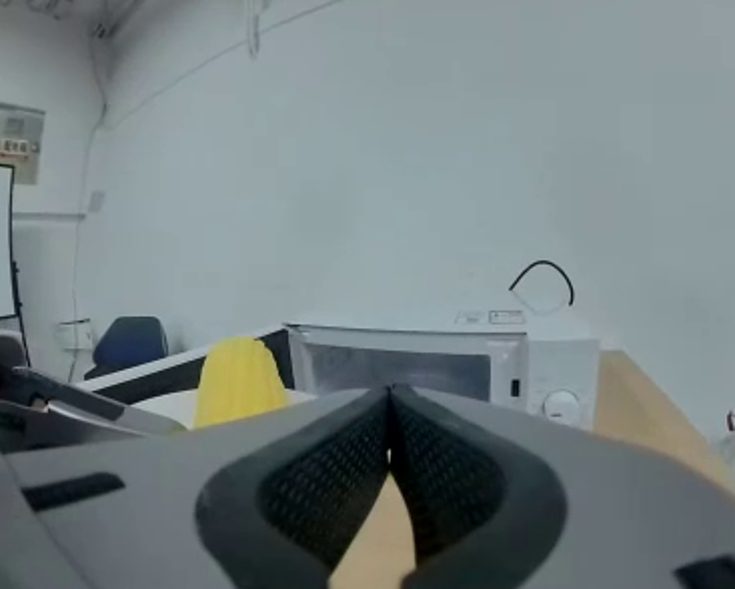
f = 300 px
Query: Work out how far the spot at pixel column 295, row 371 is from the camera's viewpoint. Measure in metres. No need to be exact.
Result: 0.45 m from the camera.
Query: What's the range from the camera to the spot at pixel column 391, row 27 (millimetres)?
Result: About 758 mm from the camera.
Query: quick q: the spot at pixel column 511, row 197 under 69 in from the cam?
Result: yep
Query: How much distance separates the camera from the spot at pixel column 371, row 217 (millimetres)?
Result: Looks like 915 mm.
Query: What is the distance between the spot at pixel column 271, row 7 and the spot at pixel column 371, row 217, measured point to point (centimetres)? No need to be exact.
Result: I get 106 cm.
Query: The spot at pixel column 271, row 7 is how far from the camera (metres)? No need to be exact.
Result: About 0.91 m.
